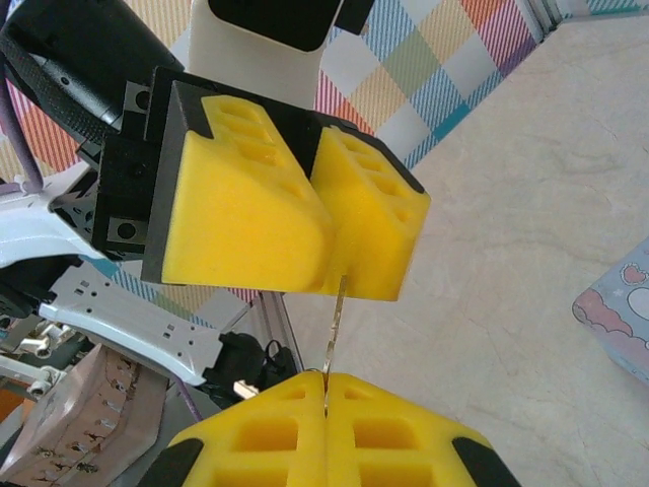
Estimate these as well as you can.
I want to know how far the surface at (x=631, y=429) is from the camera.
0.297 m
please estimate depth for the surface at (x=286, y=342)
0.678 m
Compared with the surface at (x=613, y=164), is the surface at (x=307, y=280) farther from the camera? (Y/N)
N
